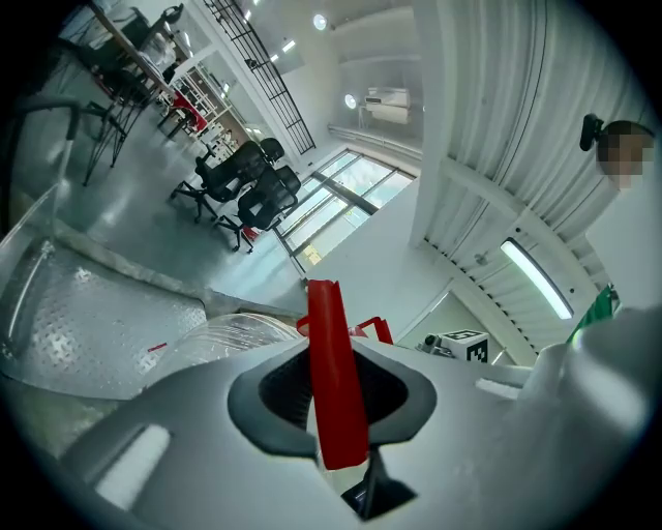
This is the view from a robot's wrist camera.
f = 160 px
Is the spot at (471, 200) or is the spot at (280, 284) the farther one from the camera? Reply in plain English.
Depth comparison of the spot at (471, 200) and the spot at (280, 284): the farther is the spot at (280, 284).
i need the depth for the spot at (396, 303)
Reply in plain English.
Relative to the camera, the spot at (396, 303) sits at a depth of 284 cm.
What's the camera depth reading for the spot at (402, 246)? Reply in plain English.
The spot at (402, 246) appears at a camera distance of 321 cm.
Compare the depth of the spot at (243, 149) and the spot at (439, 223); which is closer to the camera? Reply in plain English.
The spot at (243, 149) and the spot at (439, 223) differ in depth, and the closer of them is the spot at (243, 149).
